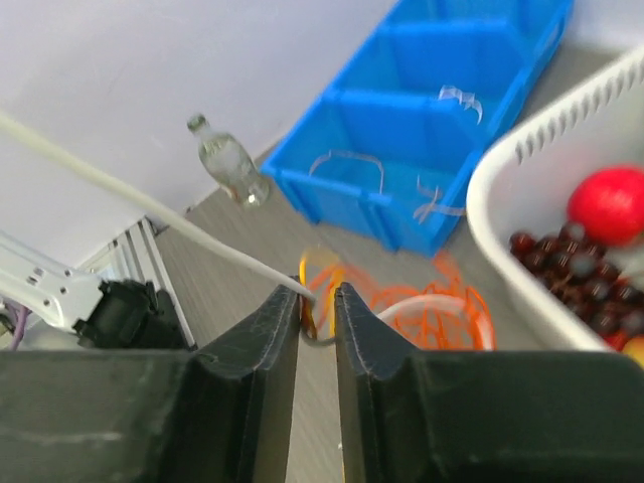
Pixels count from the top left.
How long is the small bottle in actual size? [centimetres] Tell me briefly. Maybe 17 cm.
